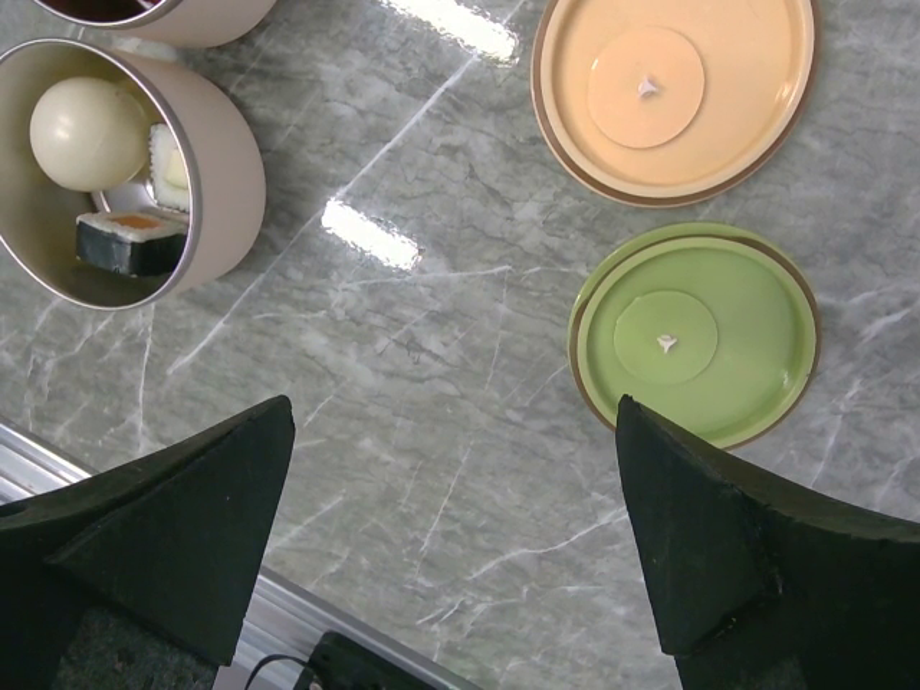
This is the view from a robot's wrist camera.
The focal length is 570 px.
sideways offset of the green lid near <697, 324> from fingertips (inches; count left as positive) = -4.3
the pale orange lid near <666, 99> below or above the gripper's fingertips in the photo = above
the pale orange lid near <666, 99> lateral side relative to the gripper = right
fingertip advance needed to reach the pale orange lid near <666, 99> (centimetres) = 14.7
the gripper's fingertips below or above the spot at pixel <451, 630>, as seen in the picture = above
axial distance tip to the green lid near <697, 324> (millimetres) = 93
